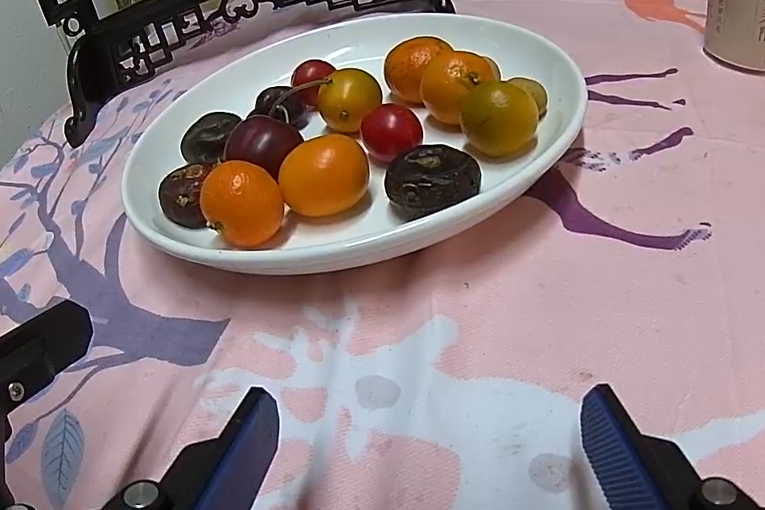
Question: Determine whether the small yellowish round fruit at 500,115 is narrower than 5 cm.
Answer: Yep.

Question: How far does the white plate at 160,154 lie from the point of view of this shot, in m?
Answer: About 0.260 m.

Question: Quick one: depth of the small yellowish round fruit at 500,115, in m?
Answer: About 0.218 m.

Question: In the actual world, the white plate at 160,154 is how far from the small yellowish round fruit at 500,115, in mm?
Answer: About 200 mm.

